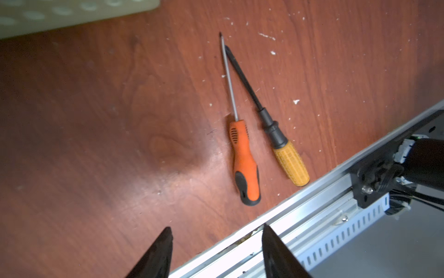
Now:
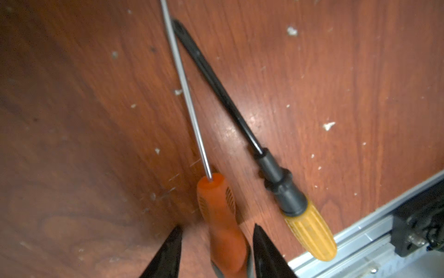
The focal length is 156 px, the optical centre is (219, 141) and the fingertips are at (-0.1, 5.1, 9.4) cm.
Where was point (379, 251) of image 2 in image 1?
[346, 204]
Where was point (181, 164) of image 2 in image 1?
[221, 114]
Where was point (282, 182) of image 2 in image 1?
[272, 125]
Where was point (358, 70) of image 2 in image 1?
[307, 73]
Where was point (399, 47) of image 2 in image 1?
[326, 63]
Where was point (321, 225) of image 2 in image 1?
[297, 155]
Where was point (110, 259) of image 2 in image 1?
[176, 172]
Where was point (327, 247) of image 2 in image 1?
[302, 172]
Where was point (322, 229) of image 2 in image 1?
[298, 158]
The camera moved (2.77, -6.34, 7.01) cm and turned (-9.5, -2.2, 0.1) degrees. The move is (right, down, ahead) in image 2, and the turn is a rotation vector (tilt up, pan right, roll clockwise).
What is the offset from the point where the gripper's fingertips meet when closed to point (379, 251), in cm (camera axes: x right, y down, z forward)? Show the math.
In image 1: (346, 204)
Lens distortion: small
Corrected for the turn = (346, 204) rotated by (9.5, 2.2, -0.1) degrees = (349, 177)
Shift in y = 177 - 251 = -74 px
Pixels from centre = 177 - 141 = 36 px
Depth = (focal length × move down - pixels from centre × move ahead) / shift = (156 × (-6.34) - 36 × 7.01) / (-74) = (-989.04 - 252.36) / (-74) = -1241.4 / (-74) = 16.8 cm
Right of the camera ≈ 17.4 cm
Down from the camera ≈ 11.0 cm
Offset = (right, down, depth) - fingertips = (17.4, 11.0, 16.8) - (-0.1, 5.1, 9.4) = (17.5, 5.9, 7.4) cm
Would the fingertips close on that exact spot? no
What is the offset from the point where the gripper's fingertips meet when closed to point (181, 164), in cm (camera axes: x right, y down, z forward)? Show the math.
In image 1: (221, 114)
Lens distortion: small
Corrected for the turn = (221, 114) rotated by (9.5, 2.2, -0.1) degrees = (227, 86)
Shift in y = 86 - 164 = -78 px
Pixels from centre = 86 - 141 = -55 px
Depth = (focal length × move down - pixels from centre × move ahead) / shift = (156 × (-6.34) - (-55) × 7.01) / (-78) = (-989.04 - (-385.55)) / (-78) = -603.49 / (-78) = 7.7 cm
Right of the camera = (x - centre x) × depth / focal length = (181 - 219) × 7.7 / 156 = -1.9 cm
Down from the camera = (y - centre y) × depth / focal length = (164 - 141) × 7.7 / 156 = 1.1 cm
Offset = (right, down, depth) - fingertips = (-1.9, 1.1, 7.7) - (-0.1, 5.1, 9.4) = (-1.8, -4.0, -1.7) cm
Would the fingertips close on that exact spot? no
